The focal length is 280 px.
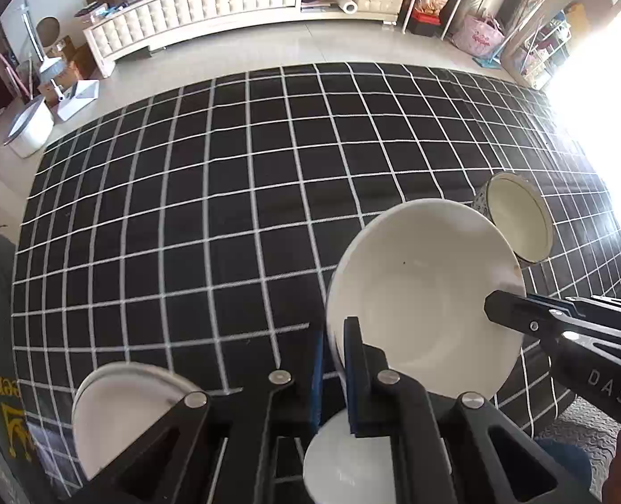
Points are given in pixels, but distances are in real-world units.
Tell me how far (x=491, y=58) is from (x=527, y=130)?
4.993 feet

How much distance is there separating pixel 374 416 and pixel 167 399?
0.18 m

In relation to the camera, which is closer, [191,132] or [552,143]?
[191,132]

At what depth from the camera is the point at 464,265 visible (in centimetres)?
14.3

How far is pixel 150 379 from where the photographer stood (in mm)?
163

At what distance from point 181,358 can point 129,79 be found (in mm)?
1485

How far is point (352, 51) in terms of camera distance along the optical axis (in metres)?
1.04

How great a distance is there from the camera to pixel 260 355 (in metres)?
0.22

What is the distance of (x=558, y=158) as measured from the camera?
32.9 centimetres

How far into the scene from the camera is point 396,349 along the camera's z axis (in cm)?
15.2

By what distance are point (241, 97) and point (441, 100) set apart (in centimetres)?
29.2

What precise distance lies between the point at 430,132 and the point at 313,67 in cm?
19.9

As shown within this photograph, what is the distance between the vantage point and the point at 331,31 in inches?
43.41

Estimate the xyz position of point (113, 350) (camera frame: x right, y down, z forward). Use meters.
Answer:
(-0.200, 0.098, 0.209)

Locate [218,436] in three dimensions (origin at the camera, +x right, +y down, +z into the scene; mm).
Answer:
(-28, 53, 63)

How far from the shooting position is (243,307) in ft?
0.76

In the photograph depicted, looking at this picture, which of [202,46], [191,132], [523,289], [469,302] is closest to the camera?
[523,289]

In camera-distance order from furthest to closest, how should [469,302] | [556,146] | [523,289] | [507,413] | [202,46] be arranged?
[202,46] → [556,146] → [507,413] → [469,302] → [523,289]

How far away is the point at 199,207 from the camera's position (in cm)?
26.1

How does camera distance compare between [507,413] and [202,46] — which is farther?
[202,46]

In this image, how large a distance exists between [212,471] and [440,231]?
5.88 inches

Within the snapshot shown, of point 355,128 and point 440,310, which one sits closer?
point 440,310

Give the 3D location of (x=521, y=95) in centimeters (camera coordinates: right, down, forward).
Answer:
(44.3, -34.1, 38.2)
